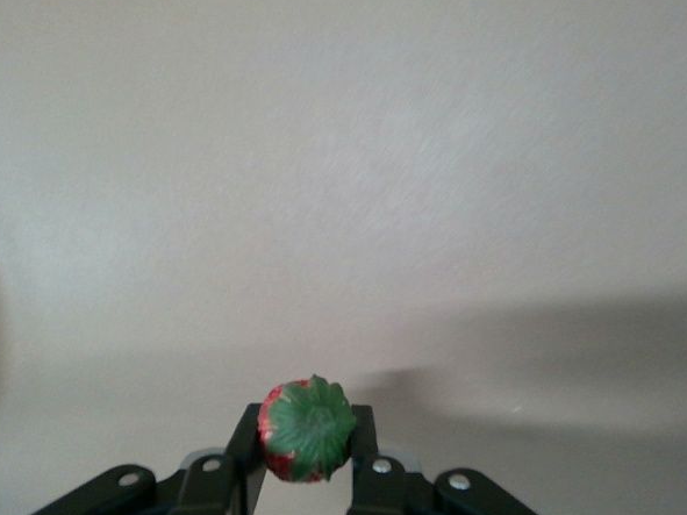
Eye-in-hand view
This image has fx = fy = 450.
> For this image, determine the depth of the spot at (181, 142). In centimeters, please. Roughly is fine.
23 centimeters
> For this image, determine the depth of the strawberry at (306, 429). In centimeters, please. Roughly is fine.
13 centimeters
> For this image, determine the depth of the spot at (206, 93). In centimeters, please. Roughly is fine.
22 centimeters
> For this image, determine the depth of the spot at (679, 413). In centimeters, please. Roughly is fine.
15 centimeters
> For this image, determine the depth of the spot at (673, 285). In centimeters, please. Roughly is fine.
15 centimeters
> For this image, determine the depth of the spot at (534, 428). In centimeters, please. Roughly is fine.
17 centimeters
